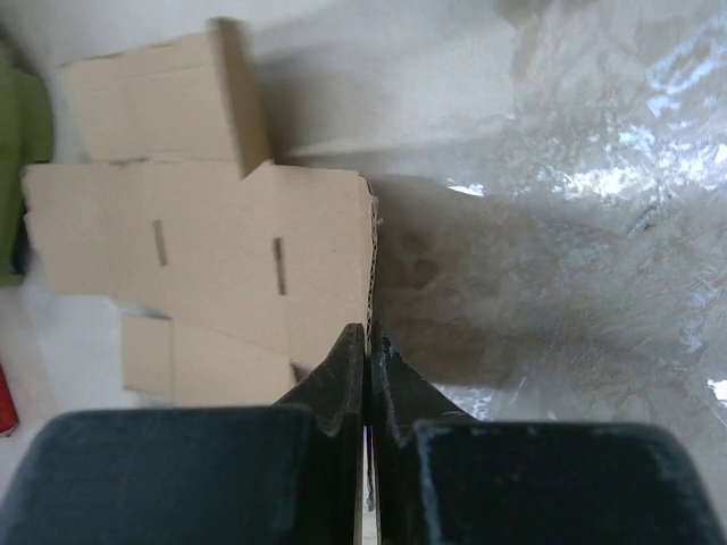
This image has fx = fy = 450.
* **farther from lens, the spot at pixel (74, 85) or the spot at pixel (382, 117):** the spot at pixel (74, 85)
* **farther from lens, the spot at pixel (543, 212) or the spot at pixel (710, 224):** the spot at pixel (543, 212)
* **depth to the spot at pixel (353, 66):** 0.197 m
* **the spot at pixel (373, 191) distance from lens:** 0.199 m
* **the spot at pixel (351, 229) distance to camera:** 0.191 m
